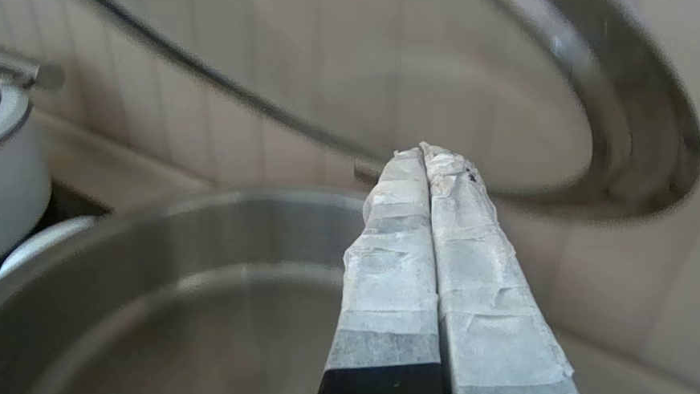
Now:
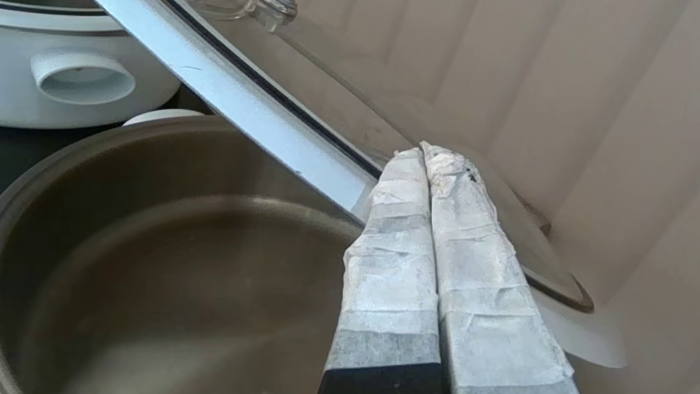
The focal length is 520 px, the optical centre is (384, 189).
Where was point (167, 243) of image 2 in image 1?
[107, 374]
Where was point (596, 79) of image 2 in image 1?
[473, 30]
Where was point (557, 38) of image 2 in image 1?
[420, 2]
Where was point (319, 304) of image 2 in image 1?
[295, 362]
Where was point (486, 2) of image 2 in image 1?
out of view
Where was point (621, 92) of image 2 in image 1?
[502, 34]
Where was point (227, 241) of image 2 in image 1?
[172, 340]
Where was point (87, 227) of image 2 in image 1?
out of view
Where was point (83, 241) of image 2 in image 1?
out of view
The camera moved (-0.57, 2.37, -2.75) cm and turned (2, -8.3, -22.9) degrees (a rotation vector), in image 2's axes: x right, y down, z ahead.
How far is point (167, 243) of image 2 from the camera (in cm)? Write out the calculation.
In image 1: (107, 374)
Lens distortion: small
Corrected for the turn = (107, 374) rotated by (-2, 8.3, 22.9) degrees = (145, 279)
Parallax in y = 279 - 243 = 36 px
Pixels from centre = 279 - 189 = 90 px
Depth = (focal length × move down - pixels from centre × move ahead) / parallax = (520 × 2.37 - 90 × (-2.75)) / 36 = (1232.4 - (-247.5)) / 36 = 1479.9 / 36 = 41.1 cm
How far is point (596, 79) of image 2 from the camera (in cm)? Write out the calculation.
In image 1: (473, 30)
Lens distortion: small
Corrected for the turn = (473, 30) rotated by (-2, 8.3, 22.9) degrees = (604, 106)
Parallax in y = 106 - 79 = 27 px
Pixels from centre = 106 - 189 = -83 px
Depth = (focal length × move down - pixels from centre × move ahead) / parallax = (520 × 2.37 - (-83) × (-2.75)) / 27 = (1232.4 - 228.25) / 27 = 1004.15 / 27 = 37.2 cm
